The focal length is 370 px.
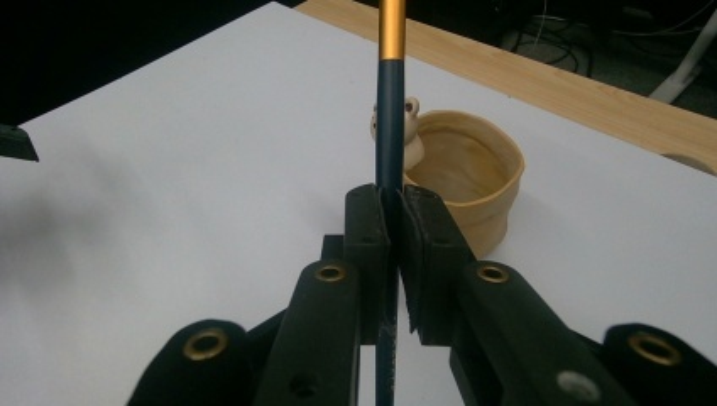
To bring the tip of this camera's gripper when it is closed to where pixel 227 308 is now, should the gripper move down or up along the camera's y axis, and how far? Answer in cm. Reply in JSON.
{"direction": "down", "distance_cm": 6.3}

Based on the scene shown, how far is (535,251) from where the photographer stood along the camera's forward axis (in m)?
0.25

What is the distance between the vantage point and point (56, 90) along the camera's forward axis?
0.60 m

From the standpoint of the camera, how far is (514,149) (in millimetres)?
201

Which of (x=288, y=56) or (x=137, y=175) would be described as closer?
(x=137, y=175)

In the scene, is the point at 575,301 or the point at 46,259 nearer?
the point at 575,301

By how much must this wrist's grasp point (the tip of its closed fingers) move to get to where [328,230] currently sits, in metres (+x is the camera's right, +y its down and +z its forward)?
(-0.030, 0.012, 0.167)

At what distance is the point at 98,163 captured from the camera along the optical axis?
14.39 inches

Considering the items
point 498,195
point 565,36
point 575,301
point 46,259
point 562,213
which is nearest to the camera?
point 498,195

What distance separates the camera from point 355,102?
14.79 inches

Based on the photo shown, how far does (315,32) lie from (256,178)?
0.26 m

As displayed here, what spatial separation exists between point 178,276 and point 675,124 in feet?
1.45

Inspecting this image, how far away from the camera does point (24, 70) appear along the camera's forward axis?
1.865 ft

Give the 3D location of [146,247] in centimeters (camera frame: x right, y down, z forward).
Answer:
(-16.9, 3.5, 29.2)

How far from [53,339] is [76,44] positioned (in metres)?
0.56

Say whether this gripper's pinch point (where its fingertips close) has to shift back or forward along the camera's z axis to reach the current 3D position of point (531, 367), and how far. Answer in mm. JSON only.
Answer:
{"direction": "back", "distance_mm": 62}

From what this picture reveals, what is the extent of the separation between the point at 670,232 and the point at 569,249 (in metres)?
0.07

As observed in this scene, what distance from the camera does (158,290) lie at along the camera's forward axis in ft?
0.88

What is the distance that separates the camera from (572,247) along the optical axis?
243mm

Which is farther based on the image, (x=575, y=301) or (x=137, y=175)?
(x=137, y=175)

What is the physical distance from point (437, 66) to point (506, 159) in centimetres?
25.7

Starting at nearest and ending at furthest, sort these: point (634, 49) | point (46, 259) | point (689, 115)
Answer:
point (46, 259) < point (689, 115) < point (634, 49)

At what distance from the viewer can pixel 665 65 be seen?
141.4 centimetres

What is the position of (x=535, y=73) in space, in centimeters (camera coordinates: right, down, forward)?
(19.6, -14.4, 40.1)

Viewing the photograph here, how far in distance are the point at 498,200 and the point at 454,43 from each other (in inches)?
13.50

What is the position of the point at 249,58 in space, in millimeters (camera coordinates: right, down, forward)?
(-135, -184, 460)

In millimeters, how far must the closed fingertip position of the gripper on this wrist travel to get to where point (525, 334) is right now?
59
